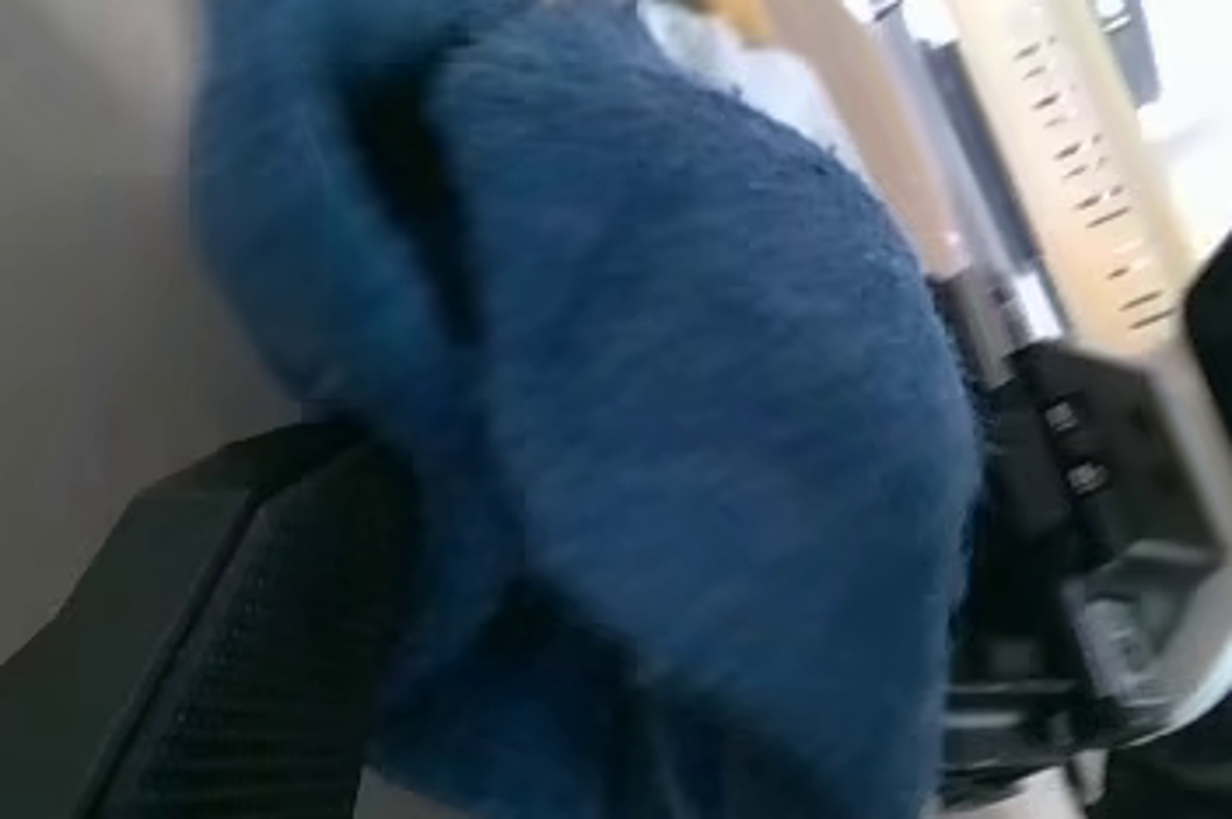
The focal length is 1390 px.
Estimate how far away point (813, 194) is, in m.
0.094
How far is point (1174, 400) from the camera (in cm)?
20.2
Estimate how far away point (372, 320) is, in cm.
8.9
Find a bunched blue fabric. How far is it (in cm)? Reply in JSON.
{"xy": [645, 449], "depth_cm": 8.8}
